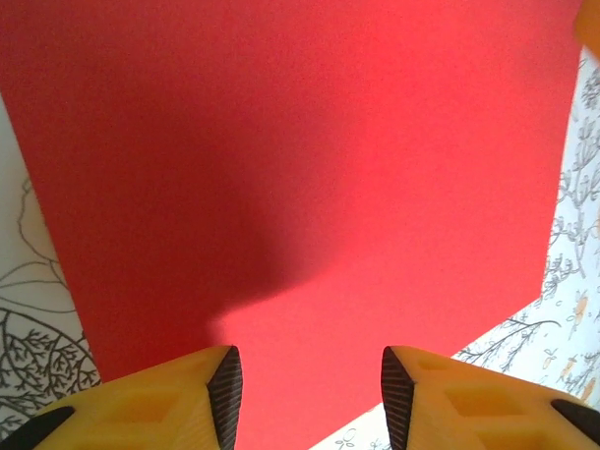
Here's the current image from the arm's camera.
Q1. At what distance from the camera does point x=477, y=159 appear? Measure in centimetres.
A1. 13.8

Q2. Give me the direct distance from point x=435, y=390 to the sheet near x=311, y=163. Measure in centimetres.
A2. 5.9

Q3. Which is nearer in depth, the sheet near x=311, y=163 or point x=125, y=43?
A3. point x=125, y=43

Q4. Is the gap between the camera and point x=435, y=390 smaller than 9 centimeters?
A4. Yes.

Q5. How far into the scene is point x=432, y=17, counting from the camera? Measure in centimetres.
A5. 10.8

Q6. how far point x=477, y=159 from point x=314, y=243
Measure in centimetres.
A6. 7.4

